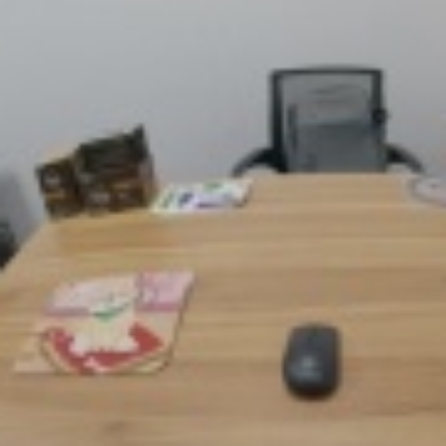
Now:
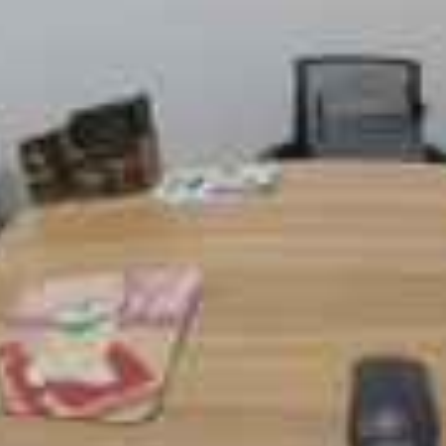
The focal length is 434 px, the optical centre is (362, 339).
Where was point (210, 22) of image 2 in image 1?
[192, 36]
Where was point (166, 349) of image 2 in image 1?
[170, 325]
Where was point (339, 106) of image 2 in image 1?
[309, 116]
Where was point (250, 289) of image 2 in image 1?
[227, 284]
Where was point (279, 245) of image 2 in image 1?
[249, 250]
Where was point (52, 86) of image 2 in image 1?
[47, 98]
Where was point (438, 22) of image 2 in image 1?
[403, 28]
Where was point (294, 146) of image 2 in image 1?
[271, 151]
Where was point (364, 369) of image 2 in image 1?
[298, 332]
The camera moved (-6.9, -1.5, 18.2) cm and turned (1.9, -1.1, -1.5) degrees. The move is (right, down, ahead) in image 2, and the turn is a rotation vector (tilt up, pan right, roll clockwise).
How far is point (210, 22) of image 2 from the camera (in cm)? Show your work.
In image 1: (192, 36)
Lens distortion: too large to triangulate
Estimated depth ≈ 135.0 cm
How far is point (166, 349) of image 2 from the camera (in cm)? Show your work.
In image 1: (170, 325)
Lens distortion: too large to triangulate
Estimated depth ≈ 35.1 cm
